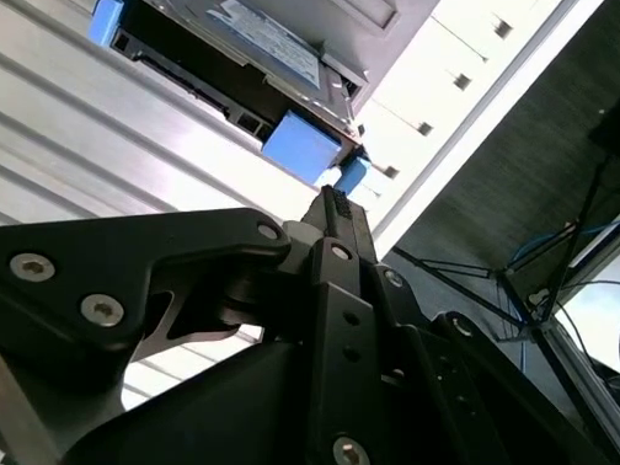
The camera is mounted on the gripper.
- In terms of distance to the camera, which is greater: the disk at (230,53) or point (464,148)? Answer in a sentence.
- Checking the disk at (230,53) against point (464,148), the farther from the camera turns out to be point (464,148).
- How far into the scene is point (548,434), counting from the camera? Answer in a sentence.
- In this image, the depth of point (548,434) is roughly 9.1 centimetres.
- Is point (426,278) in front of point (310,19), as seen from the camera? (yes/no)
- No
